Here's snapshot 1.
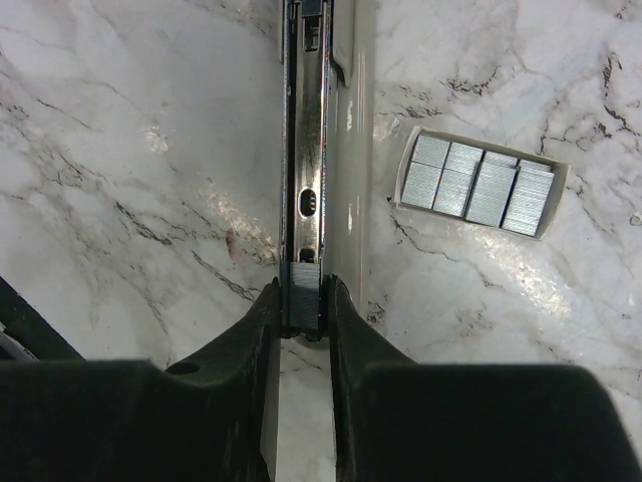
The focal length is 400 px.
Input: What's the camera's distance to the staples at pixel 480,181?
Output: About 14.6 cm
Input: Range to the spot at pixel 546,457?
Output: About 3.0 cm
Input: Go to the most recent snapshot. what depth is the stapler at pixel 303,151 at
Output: About 13.6 cm
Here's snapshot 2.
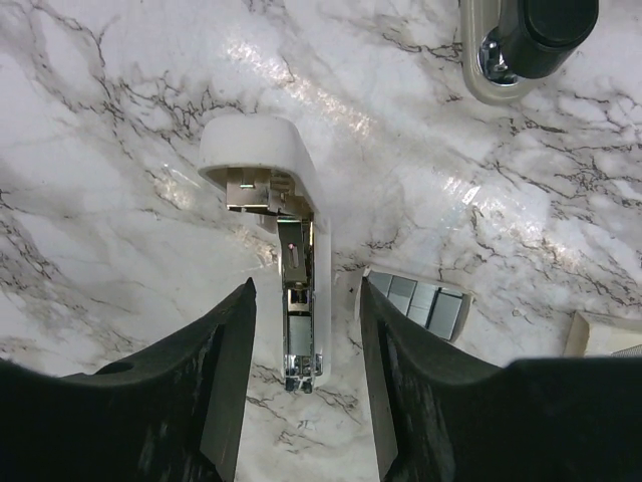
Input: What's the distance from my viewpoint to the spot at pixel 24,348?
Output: About 25.4 cm
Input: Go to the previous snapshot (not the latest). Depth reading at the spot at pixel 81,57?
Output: About 16.5 cm
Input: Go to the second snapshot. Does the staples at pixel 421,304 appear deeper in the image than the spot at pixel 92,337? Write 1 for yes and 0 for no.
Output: 0
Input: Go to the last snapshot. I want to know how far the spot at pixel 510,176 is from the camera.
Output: About 20.4 cm
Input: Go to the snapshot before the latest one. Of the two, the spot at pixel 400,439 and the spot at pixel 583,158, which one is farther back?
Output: The spot at pixel 583,158
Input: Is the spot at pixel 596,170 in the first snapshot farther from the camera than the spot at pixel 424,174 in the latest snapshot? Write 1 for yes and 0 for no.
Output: 0
